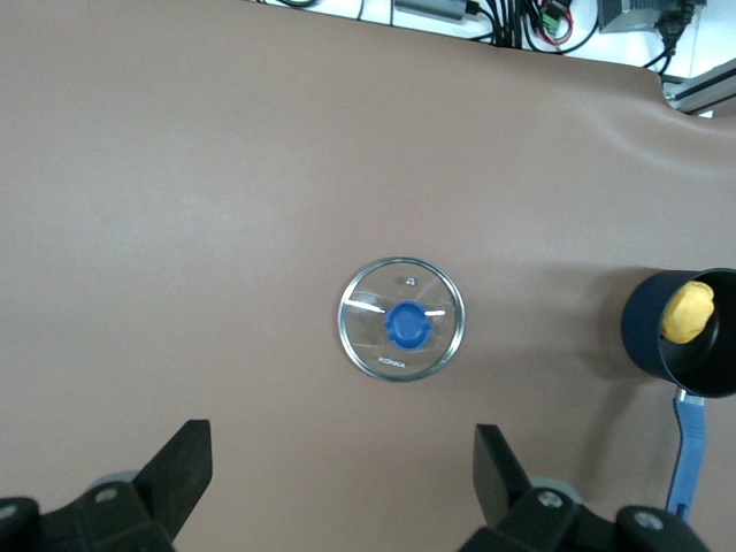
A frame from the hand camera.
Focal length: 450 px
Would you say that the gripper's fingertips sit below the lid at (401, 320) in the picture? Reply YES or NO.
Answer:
YES
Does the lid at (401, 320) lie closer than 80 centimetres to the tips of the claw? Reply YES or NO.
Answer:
YES
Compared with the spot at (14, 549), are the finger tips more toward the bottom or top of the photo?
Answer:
top
